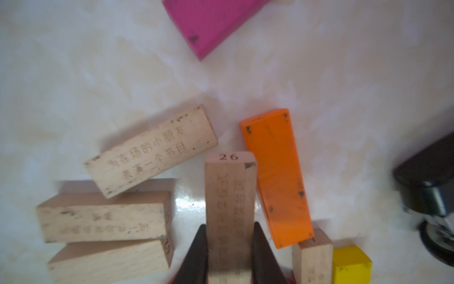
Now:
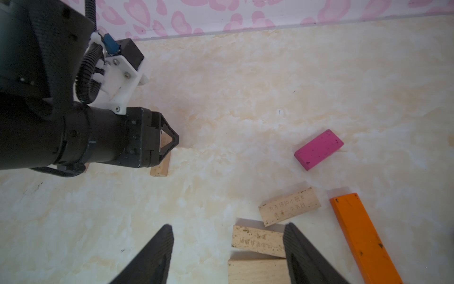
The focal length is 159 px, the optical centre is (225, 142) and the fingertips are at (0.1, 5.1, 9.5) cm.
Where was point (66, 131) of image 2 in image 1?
out of view
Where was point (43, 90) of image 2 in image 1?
out of view
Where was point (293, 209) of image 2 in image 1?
[161, 158]
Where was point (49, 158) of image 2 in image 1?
out of view
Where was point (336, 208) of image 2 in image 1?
[246, 142]
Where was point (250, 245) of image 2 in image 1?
[83, 234]
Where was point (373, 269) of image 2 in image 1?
[283, 225]
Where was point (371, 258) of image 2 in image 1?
[283, 213]
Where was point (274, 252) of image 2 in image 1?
[132, 234]
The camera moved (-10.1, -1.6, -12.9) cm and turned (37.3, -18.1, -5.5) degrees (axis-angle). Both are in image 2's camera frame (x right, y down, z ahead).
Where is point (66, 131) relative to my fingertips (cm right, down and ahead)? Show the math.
Same point in image 1: out of view, so can't triangulate
Estimated depth ≈ 11.8 cm
Right of the camera = (x − centre x) × depth / focal length = (66 − 225) × 11.8 / 159 = -11.8 cm
Down from the camera = (y − centre y) × depth / focal length = (131 − 142) × 11.8 / 159 = -0.8 cm
Offset = (right, down, depth) − fingertips = (-11.8, -0.8, 11.8) − (0.1, 5.1, 9.5) = (-11.9, -5.9, 2.3) cm
Between the fingers? no
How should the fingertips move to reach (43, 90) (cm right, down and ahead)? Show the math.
Same point in image 1: out of view, so can't triangulate
Estimated depth ≈ 9.8 cm
Right of the camera ≈ -11.3 cm
Down from the camera ≈ -3.0 cm
Offset = (right, down, depth) − fingertips = (-11.3, -3.0, 9.8) − (0.1, 5.1, 9.5) = (-11.4, -8.1, 0.3) cm
Between the fingers? no
